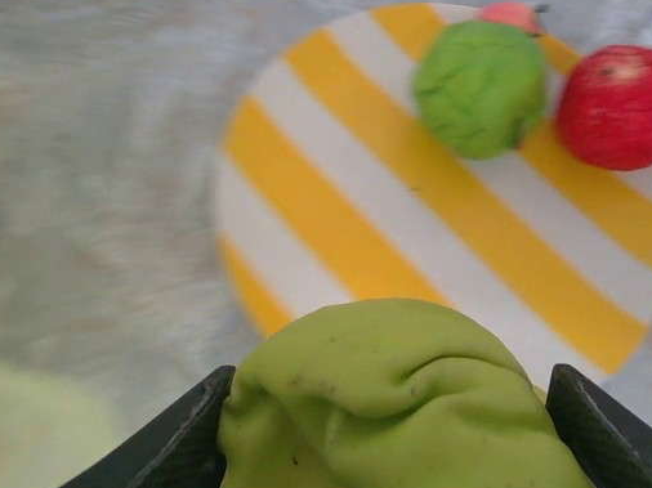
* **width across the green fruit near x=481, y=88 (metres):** 0.065
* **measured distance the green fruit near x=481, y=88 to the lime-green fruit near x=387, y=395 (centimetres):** 19.0
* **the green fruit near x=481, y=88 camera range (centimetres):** 23.8
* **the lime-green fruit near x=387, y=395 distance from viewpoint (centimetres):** 7.4
